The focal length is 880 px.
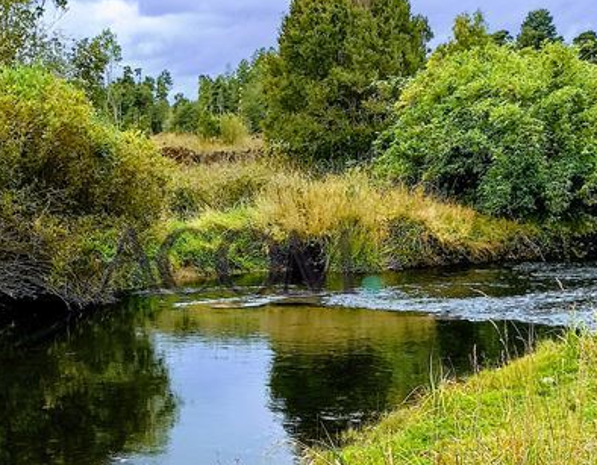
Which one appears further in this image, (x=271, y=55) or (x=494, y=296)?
(x=271, y=55)

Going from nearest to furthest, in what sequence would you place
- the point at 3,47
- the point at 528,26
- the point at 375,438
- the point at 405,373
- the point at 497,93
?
1. the point at 375,438
2. the point at 405,373
3. the point at 497,93
4. the point at 3,47
5. the point at 528,26

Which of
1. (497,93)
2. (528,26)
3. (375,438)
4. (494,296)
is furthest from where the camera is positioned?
(528,26)

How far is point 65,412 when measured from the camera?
357 inches

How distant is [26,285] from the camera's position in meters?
15.7

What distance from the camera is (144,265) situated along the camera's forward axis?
765 inches

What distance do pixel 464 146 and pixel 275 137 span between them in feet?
34.5

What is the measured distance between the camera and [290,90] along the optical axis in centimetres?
3013

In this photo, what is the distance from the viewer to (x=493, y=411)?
6969 mm

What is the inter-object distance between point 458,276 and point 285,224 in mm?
4155

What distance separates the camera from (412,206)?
20688 mm

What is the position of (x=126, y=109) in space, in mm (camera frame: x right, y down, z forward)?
(-7154, -5098, 36316)

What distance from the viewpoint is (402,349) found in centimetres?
1132

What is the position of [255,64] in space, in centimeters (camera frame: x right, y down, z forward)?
(-220, -844, 4448)

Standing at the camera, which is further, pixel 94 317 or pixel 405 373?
pixel 94 317

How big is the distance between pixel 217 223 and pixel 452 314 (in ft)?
28.1

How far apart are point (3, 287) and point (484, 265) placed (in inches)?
419

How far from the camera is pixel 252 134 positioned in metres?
36.6

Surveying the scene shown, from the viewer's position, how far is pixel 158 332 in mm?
13733

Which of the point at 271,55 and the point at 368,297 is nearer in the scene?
the point at 368,297

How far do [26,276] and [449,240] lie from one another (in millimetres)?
9702

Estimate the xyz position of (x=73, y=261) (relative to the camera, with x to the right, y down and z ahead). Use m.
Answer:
(-4.11, 0.52, 15.80)

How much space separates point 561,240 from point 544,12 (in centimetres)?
2878
